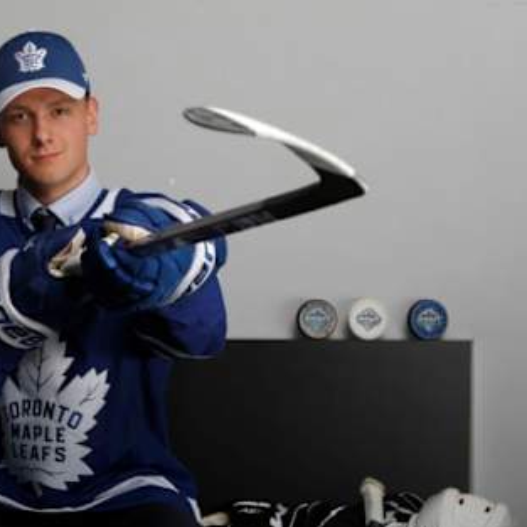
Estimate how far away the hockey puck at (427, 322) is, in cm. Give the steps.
Edge pixels: (406, 319), (448, 319)
Physical size ≈ 7.8 cm
Size in pixels = 448 − 406 = 42 px
Focal length ≈ 1350 px
Depth = focal length × physical size ÷ size in pixels = 1350 × 7.8 ÷ 42 = 250.7 cm
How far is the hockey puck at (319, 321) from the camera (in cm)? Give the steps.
Edge pixels: (295, 319), (339, 319)
Physical size ≈ 8.1 cm
Size in pixels = 339 − 295 = 44 px
Depth = focal length × physical size ÷ size in pixels = 1350 × 8.1 ÷ 44 = 248.5 cm
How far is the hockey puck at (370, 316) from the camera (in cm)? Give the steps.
Edge pixels: (367, 298), (367, 340)
Physical size ≈ 7.9 cm
Size in pixels = 340 − 298 = 42 px
Depth = focal length × physical size ÷ size in pixels = 1350 × 7.9 ÷ 42 = 253.9 cm
